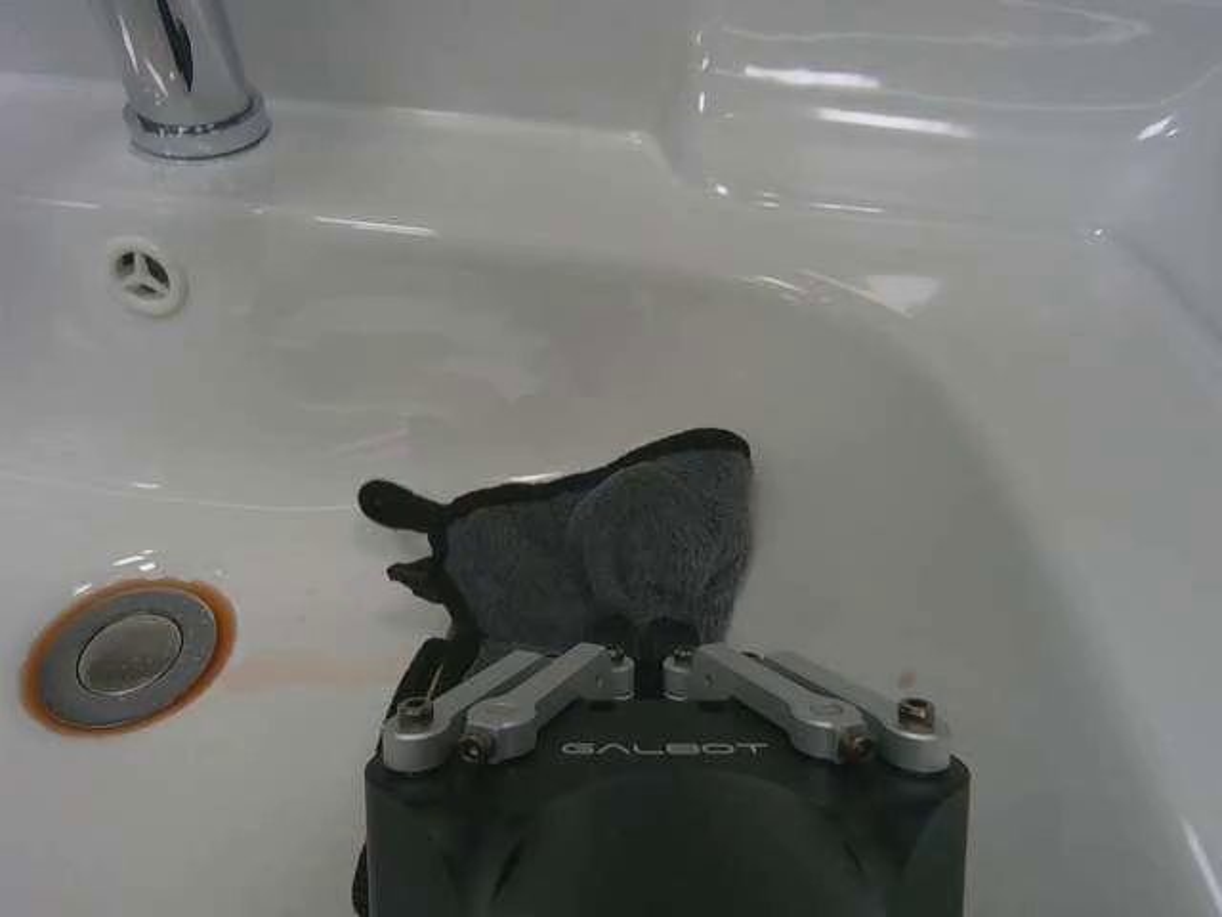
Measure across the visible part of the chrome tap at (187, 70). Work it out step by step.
True size ≈ 4.2 cm
Opposite edges: (125, 88), (239, 56)
Apparent size = √((239 − 125)² + (88 − 56)²) = 118 px
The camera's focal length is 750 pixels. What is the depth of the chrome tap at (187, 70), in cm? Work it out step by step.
Depth = focal length × true size ÷ apparent size = 750 × 4.2 ÷ 118 = 26.7 cm
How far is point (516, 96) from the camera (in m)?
0.32
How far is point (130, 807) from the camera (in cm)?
25.6
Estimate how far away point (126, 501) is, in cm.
31.1
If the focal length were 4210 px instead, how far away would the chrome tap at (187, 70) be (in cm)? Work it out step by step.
Depth = focal length × true size ÷ apparent size = 4210 × 4.2 ÷ 118 = 149.8 cm
